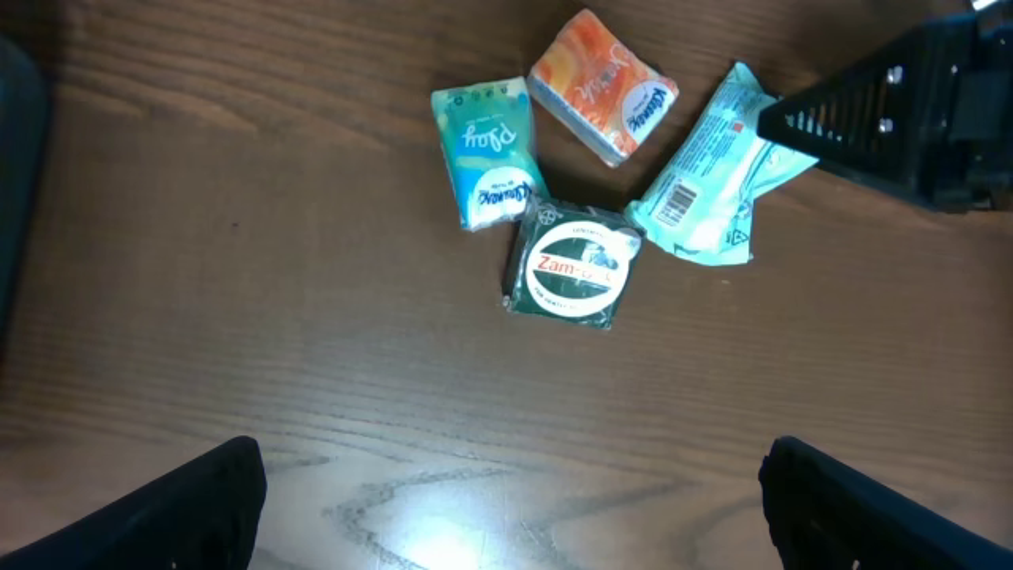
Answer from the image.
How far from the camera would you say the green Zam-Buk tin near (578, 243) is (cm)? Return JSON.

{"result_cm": 27.5}

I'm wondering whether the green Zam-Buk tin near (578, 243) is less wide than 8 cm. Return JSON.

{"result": true}

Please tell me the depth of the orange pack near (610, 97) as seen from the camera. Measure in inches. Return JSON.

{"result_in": 11.2}

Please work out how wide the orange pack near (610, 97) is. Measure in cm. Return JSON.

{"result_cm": 7.3}

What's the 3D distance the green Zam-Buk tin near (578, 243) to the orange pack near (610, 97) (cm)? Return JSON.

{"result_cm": 8.5}

